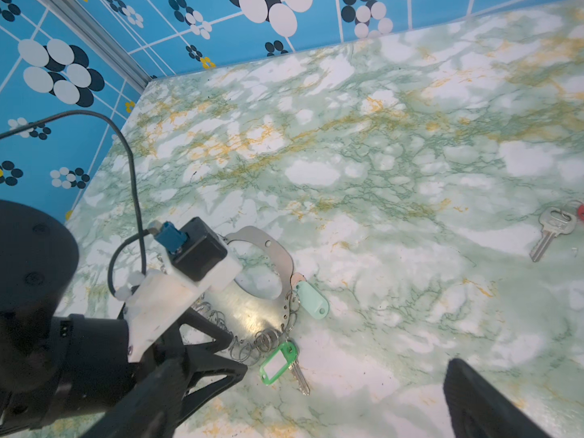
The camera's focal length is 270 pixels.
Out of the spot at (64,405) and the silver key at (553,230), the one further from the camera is the silver key at (553,230).
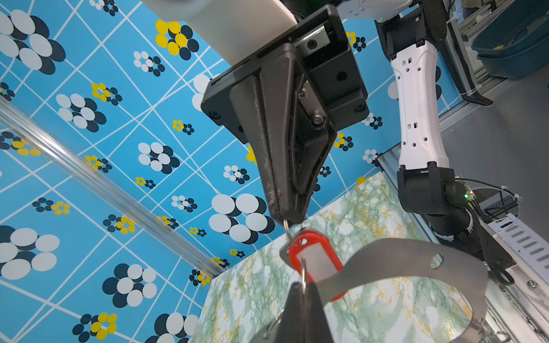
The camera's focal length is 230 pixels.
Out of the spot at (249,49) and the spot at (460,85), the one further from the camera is the spot at (460,85).
